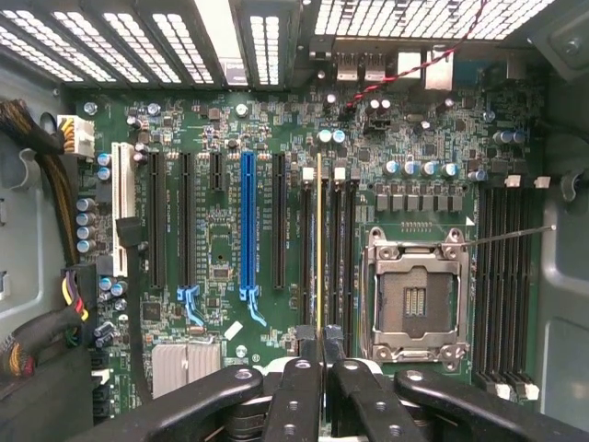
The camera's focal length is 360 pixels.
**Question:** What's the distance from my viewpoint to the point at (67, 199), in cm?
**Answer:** approximately 23.1 centimetres

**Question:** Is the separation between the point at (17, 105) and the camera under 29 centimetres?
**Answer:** yes

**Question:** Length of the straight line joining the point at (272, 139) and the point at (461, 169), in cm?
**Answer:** approximately 13.3 centimetres

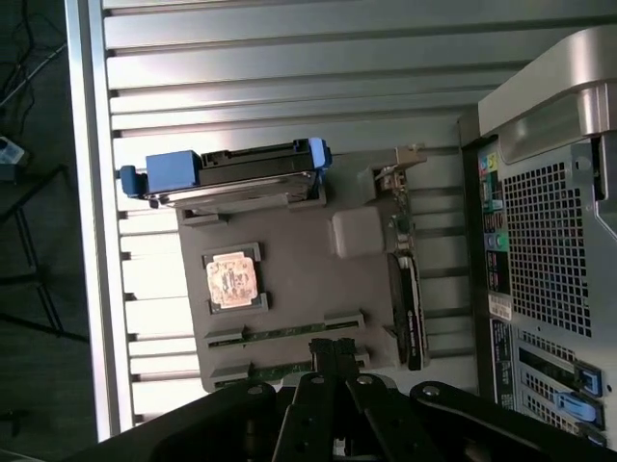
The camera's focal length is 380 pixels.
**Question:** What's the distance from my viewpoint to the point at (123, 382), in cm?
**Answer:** approximately 36.7 centimetres

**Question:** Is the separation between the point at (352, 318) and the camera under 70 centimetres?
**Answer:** yes

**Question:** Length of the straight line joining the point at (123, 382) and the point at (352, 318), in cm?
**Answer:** approximately 23.2 centimetres

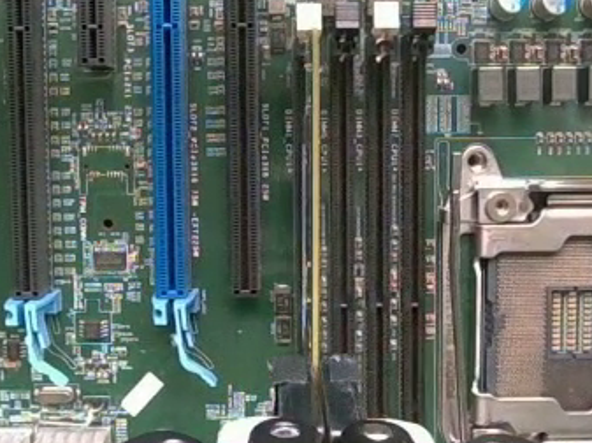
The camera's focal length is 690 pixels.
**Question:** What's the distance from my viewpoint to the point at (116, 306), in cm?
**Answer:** approximately 20.4 centimetres

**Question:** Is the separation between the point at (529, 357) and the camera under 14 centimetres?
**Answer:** no

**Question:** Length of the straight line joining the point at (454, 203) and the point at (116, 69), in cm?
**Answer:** approximately 10.5 centimetres

